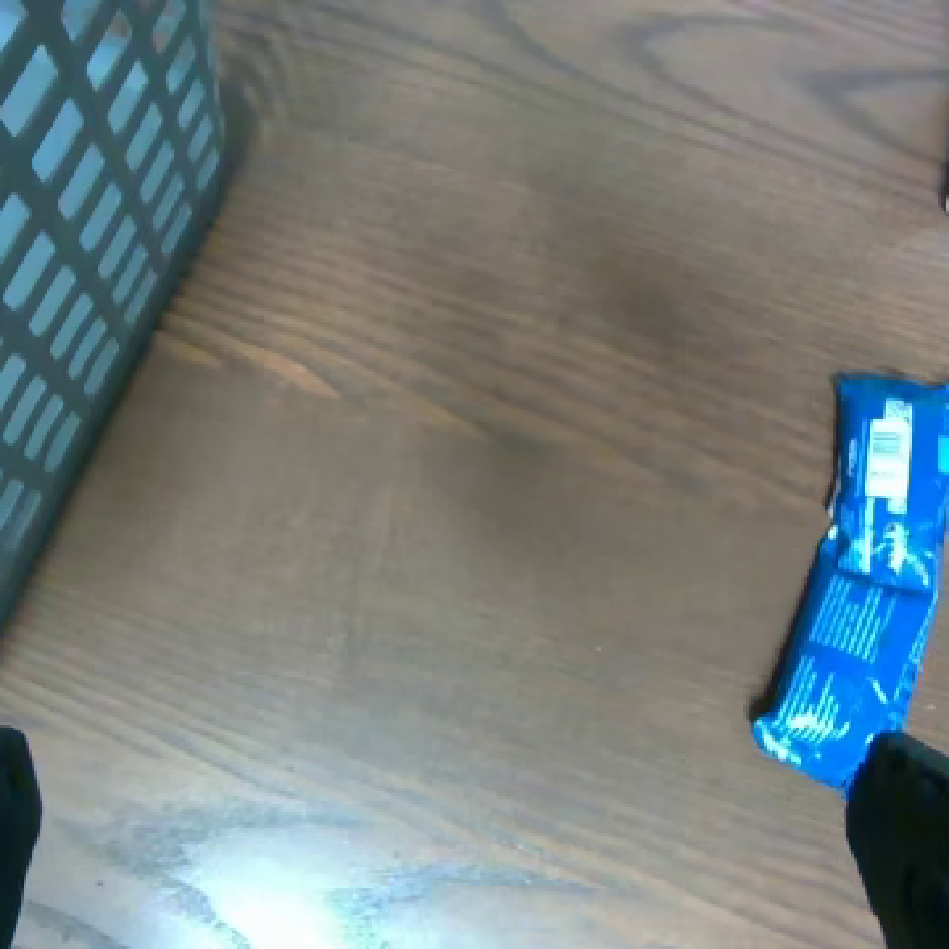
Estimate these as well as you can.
forward end effector travel left to the blue wrapper - 246 mm
the blue wrapper lateral side vs the fingertips - Right
